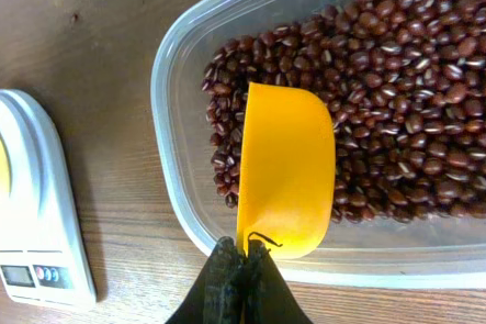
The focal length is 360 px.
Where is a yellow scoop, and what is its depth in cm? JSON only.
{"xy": [287, 152], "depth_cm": 10.9}
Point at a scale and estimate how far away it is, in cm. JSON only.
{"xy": [32, 226], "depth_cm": 33.6}
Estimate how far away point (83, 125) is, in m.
0.321
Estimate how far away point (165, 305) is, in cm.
28.4
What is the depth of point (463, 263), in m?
0.109
